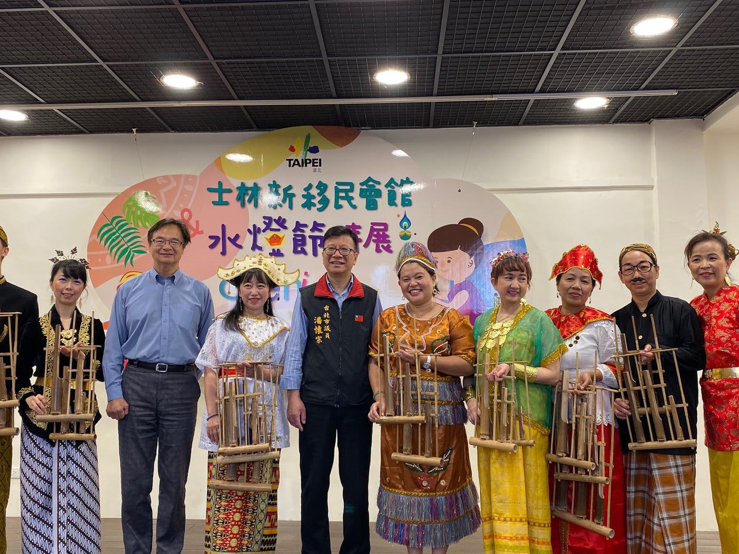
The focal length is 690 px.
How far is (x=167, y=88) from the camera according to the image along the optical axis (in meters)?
4.59

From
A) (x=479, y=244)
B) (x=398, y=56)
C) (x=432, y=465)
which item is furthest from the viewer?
(x=479, y=244)

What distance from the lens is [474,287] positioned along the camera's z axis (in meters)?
4.95

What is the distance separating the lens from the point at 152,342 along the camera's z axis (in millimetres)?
3314

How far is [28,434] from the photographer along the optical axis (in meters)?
3.21

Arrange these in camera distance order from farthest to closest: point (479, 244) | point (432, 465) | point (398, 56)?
point (479, 244) → point (398, 56) → point (432, 465)

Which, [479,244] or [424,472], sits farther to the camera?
[479,244]

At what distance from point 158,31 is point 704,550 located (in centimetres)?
438

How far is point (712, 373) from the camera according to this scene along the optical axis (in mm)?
3012

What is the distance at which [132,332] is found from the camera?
3.35 metres

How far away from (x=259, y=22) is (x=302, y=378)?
194 centimetres

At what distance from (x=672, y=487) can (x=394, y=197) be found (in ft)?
9.44

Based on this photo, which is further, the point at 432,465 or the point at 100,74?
the point at 100,74

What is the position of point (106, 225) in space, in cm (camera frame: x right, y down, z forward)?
(-197, -38, 515)

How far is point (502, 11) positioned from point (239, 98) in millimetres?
1933

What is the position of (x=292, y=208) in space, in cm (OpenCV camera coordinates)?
(-57, -50, 510)

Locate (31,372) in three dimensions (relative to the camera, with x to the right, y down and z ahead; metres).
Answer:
(-1.66, 0.47, 3.35)

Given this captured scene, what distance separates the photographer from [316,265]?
5035 millimetres

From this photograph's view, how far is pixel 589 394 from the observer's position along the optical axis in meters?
2.82

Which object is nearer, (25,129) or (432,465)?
(432,465)

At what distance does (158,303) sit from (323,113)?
2206mm

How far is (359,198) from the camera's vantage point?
16.7 ft

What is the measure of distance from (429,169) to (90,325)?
281 cm
